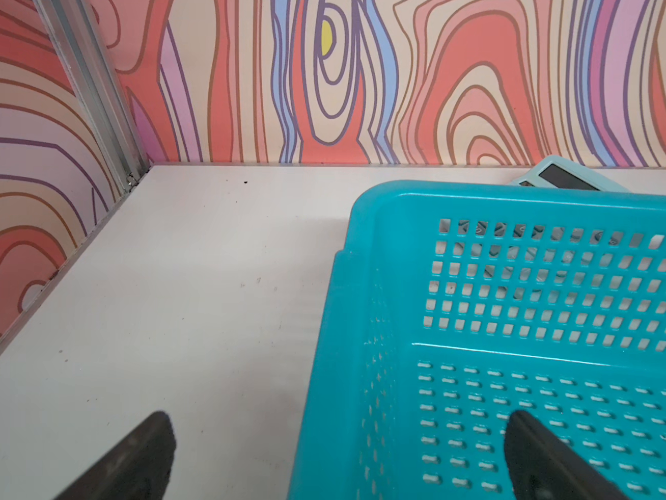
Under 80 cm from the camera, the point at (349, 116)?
yep
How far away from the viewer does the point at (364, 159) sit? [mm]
464 mm from the camera.
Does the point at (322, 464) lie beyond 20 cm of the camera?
nope
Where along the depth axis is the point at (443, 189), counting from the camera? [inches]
Looks like 7.5 in.
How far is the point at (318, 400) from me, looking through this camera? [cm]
I'd say 11.4 cm.
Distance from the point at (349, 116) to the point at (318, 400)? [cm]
That's roughly 38.0 cm.
